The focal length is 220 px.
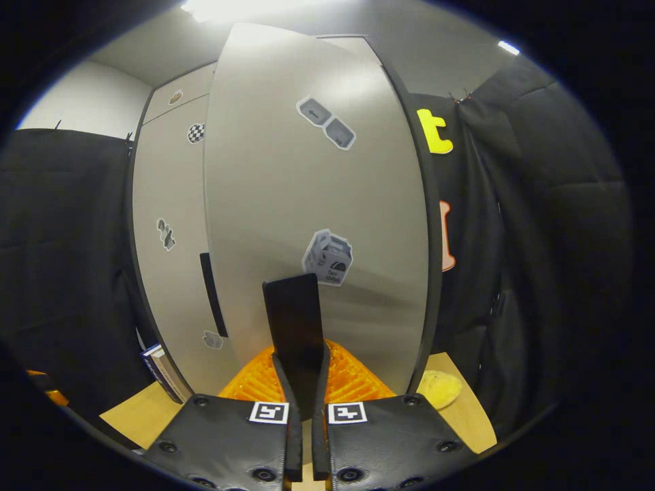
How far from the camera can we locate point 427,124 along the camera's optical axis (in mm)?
764

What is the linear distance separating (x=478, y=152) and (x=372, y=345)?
1.030 meters

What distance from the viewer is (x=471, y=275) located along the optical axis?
772mm

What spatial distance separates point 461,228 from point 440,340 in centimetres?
56.5

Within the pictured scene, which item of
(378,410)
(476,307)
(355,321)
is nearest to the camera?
(378,410)

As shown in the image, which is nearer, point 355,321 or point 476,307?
point 355,321

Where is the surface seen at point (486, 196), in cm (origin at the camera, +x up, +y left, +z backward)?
(23.6, -68.1, -73.4)

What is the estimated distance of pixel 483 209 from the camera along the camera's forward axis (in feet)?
2.441

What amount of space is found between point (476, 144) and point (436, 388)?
3.493ft

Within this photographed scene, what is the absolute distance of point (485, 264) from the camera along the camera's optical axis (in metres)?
0.747

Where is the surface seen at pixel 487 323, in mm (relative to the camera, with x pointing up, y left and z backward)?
(-378, -721, -721)

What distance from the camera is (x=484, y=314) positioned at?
0.735 meters

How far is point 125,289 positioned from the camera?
25.69 inches

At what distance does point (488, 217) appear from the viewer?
0.735 metres

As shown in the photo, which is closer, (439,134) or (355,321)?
(355,321)

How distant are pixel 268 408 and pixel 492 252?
38.90 inches

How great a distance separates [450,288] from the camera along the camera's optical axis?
0.808 m

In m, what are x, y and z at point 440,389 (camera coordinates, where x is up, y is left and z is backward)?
(-0.439, -0.326, -0.419)

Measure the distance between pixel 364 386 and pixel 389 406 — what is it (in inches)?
1.03

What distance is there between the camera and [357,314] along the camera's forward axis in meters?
0.154

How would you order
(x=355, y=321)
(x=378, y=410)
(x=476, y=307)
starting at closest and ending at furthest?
(x=378, y=410), (x=355, y=321), (x=476, y=307)

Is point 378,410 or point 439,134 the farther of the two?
point 439,134

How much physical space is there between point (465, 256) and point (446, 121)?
70.2cm
